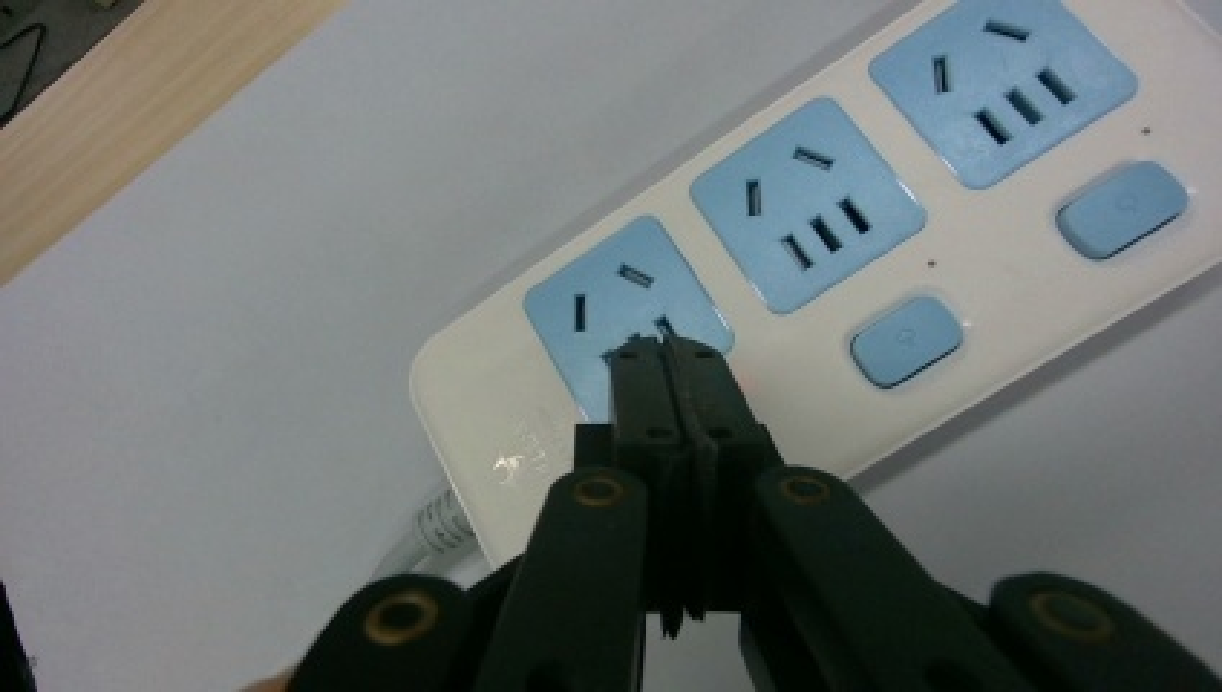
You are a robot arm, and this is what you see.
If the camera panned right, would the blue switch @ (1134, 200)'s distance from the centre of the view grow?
no
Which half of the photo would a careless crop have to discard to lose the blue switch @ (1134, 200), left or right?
right
